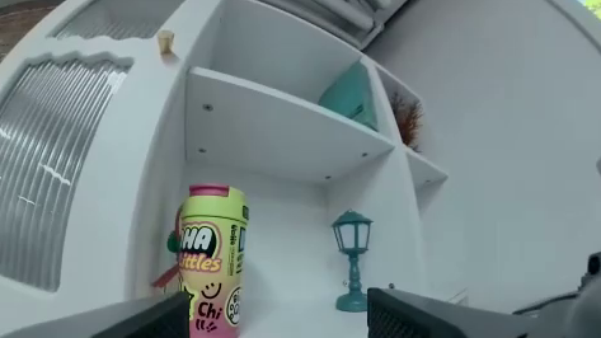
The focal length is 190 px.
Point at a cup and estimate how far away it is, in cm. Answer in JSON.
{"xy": [210, 263], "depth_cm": 18.7}
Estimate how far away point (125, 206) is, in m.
0.124
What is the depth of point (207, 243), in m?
0.192
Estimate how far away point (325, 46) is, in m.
0.432
